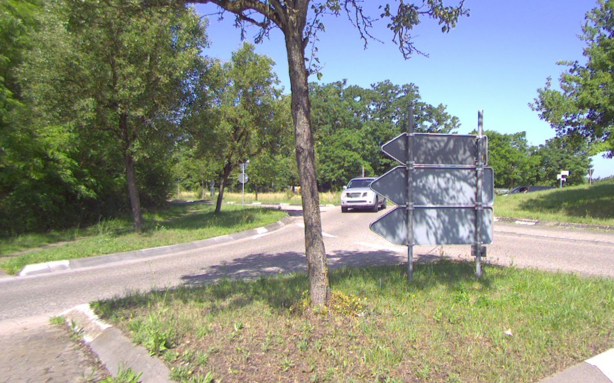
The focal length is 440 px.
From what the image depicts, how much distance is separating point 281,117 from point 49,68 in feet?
27.3

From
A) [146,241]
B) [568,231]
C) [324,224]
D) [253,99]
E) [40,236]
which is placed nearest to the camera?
[146,241]

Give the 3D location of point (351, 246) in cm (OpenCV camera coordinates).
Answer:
(101, 121, 1003)

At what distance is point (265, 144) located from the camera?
1911cm

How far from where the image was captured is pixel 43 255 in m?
8.64

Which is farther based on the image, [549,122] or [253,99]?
[253,99]

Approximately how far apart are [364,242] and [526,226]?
18.4ft

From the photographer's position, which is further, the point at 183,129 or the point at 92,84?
the point at 183,129

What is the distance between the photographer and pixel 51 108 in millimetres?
10368

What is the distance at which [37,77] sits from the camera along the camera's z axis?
1012 cm

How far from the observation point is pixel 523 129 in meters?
53.6

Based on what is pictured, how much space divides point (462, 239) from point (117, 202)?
1873 centimetres

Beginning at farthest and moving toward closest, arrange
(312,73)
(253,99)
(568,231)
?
1. (253,99)
2. (568,231)
3. (312,73)

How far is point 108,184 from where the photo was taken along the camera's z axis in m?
17.1

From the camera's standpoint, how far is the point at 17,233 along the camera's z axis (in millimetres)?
13086

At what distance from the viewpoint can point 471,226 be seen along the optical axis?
5903 mm

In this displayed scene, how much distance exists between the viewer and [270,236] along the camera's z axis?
40.4 feet

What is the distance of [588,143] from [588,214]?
128 inches

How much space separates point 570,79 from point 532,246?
8726 millimetres

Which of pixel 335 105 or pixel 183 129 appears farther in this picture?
pixel 335 105

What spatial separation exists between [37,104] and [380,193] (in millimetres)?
8855

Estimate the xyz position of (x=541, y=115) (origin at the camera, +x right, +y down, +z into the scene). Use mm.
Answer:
(8608, -2685, 15806)

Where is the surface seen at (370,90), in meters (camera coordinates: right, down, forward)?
(11.37, -17.27, 77.31)
